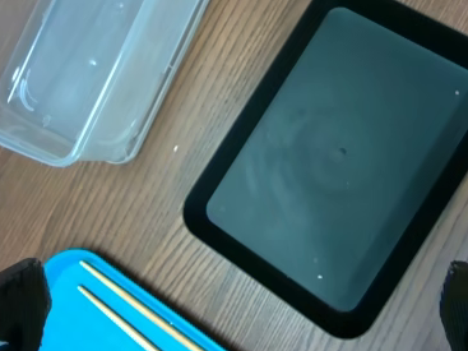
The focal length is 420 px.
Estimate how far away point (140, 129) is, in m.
0.424
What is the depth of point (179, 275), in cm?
40.5
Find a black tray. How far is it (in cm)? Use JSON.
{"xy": [332, 192], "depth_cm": 38.4}
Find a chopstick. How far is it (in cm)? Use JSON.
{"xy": [165, 326], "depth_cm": 39.3}
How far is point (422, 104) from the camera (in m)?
0.378
